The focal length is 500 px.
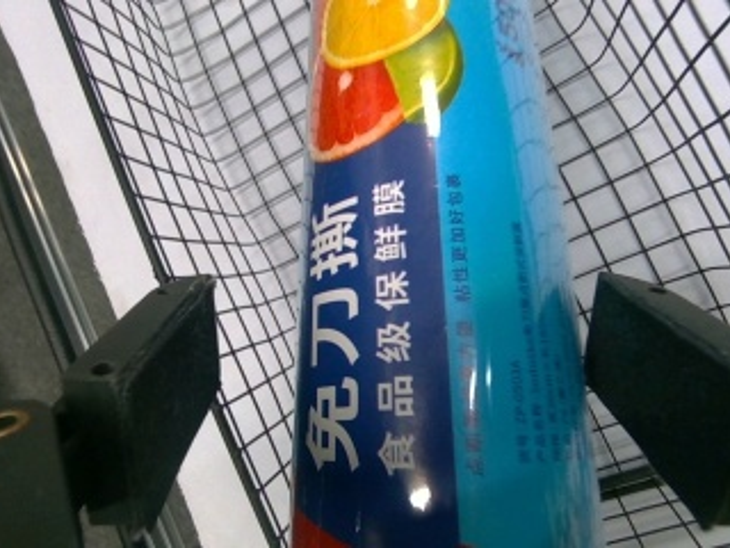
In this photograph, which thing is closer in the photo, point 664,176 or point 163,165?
point 664,176

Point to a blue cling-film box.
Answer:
[441, 297]

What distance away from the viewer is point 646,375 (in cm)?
8.0

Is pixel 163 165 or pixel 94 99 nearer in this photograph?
pixel 94 99

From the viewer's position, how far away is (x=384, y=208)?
93 millimetres

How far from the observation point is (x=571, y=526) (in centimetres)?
7.9

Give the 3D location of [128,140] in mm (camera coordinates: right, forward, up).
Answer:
(-112, 231, 63)

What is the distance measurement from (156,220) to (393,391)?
184mm

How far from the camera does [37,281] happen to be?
99.1 centimetres

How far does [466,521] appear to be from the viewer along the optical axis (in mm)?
75

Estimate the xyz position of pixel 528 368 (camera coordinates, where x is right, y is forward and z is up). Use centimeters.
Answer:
(2.7, 8.4, -1.6)

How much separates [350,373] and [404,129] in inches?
1.87

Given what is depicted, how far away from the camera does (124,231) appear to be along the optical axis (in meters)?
0.23

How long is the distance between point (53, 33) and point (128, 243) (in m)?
0.11

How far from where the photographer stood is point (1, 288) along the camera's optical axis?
1.06 metres

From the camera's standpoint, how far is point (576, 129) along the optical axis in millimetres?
176

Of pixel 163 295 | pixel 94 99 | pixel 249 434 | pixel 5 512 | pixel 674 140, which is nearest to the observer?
pixel 5 512
